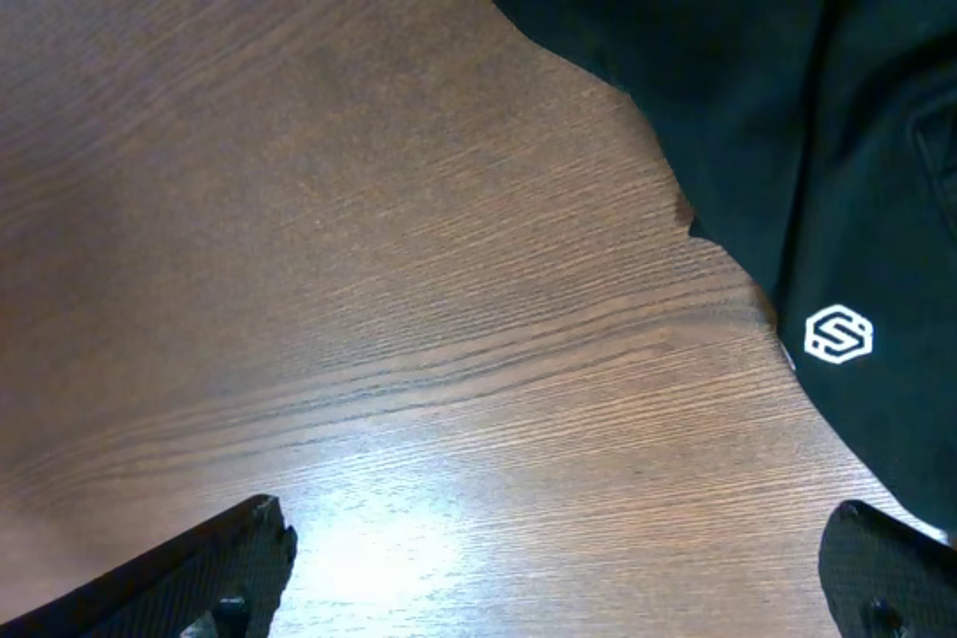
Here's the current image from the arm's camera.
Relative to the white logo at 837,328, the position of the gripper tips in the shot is lower.
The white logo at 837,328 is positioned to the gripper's right.
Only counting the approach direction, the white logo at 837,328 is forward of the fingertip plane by 0.11 meters.
